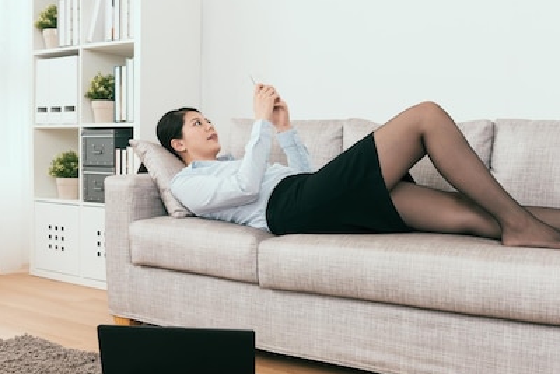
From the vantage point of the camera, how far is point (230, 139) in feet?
9.56

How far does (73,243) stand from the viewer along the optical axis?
3.51 meters

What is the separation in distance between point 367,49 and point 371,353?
1615 millimetres

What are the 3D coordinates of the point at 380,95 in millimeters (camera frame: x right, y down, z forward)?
(450, -408, 3075)

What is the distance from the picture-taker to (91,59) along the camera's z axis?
3.56m

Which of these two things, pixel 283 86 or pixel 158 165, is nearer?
pixel 158 165

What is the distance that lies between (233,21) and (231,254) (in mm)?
1758

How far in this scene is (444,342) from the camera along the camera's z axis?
1816mm

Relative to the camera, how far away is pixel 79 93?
3.51m

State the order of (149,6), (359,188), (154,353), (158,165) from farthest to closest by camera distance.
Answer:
(149,6), (158,165), (359,188), (154,353)

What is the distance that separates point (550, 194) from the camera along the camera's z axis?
217 centimetres

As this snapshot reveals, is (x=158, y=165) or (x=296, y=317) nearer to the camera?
(x=296, y=317)

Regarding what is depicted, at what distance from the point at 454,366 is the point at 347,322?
1.07 ft

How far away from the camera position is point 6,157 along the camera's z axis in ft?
12.4

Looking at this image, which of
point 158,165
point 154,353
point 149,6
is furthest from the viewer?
point 149,6

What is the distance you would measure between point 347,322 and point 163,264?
73 cm

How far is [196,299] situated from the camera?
7.49 ft

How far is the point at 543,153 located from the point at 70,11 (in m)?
2.53

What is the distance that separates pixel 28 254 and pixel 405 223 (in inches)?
100

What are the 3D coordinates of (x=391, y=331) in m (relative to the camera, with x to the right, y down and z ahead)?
(0.31, 0.41, 1.90)

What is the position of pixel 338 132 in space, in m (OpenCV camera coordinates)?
(0.23, -0.21, 2.67)

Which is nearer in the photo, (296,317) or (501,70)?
(296,317)

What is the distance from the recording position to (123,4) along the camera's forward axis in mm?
3376
